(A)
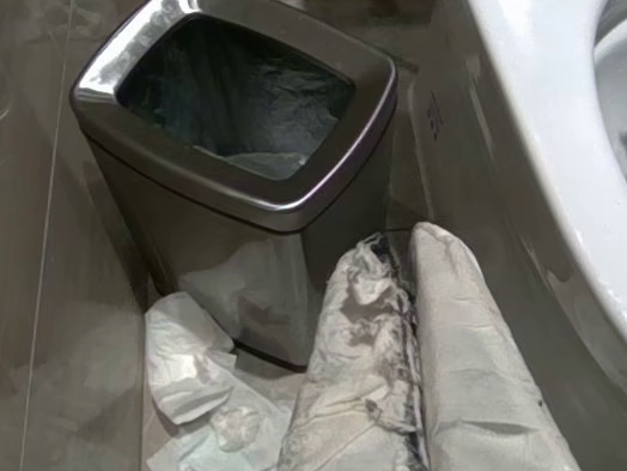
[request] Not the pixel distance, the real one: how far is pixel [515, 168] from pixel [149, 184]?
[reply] About 30.0 cm
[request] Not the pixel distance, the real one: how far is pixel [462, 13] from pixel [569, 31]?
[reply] About 6.6 cm
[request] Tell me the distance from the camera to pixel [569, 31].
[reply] About 47.2 cm
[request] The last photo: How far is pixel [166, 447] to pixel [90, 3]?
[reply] About 43.6 cm
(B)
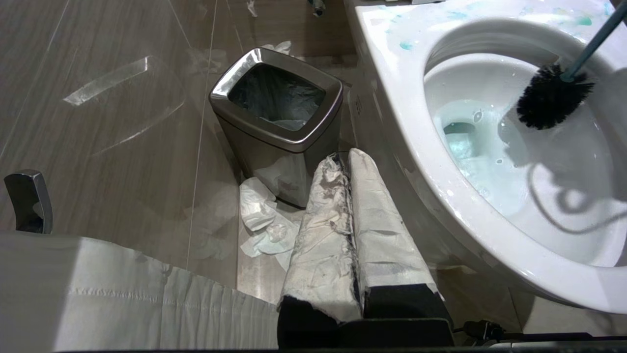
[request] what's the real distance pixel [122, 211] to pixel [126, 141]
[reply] About 8.1 cm
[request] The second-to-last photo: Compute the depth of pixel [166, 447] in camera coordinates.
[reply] About 77.7 cm
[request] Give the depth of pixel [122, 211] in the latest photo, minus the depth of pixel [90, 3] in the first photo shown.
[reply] -42.1 cm
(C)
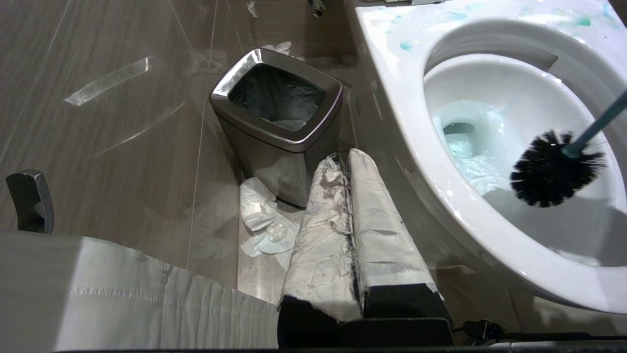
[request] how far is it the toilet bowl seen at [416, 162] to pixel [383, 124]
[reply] About 9.3 cm
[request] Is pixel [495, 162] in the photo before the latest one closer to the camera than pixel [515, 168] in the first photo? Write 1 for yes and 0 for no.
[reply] 0
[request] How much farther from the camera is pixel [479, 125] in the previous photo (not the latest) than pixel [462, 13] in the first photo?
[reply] 14.0 cm
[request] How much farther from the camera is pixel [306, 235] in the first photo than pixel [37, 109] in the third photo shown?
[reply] 33.1 cm
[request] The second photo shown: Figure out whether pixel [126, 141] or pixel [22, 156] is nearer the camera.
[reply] Pixel [22, 156]
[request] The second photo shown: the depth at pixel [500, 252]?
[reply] About 34.1 cm
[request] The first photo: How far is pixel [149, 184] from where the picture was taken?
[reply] About 62.3 cm
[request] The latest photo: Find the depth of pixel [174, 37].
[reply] About 51.9 cm
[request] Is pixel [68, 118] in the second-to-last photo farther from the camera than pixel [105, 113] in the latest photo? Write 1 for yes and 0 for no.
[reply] 0
